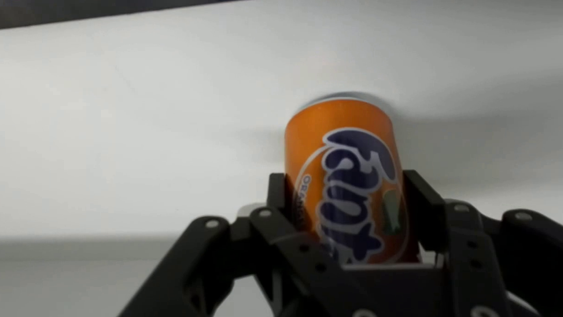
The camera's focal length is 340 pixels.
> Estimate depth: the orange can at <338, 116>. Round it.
15 centimeters.
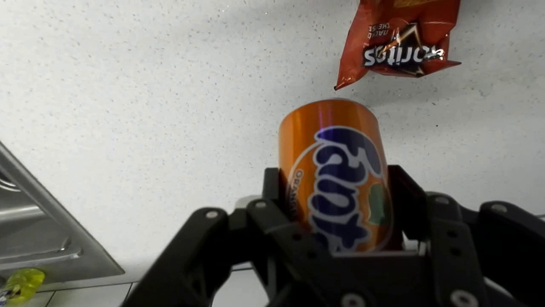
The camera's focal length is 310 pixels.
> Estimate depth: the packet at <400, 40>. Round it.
29 centimeters.
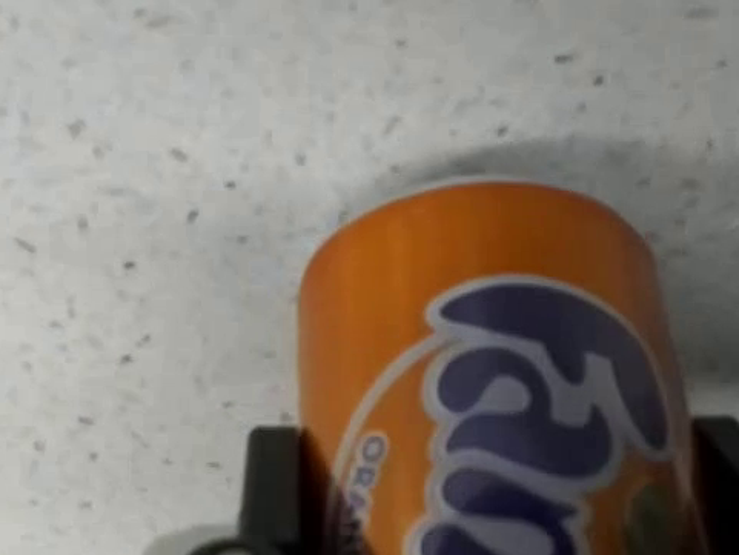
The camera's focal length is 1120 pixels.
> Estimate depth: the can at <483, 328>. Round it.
15 centimeters.
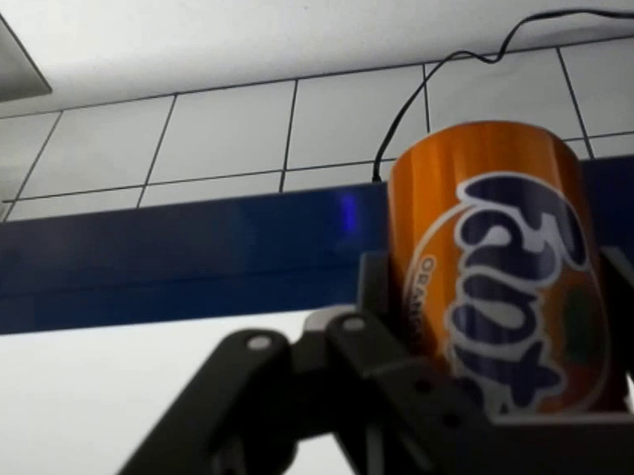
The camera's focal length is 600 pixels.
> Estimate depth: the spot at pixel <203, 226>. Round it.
32 centimeters.
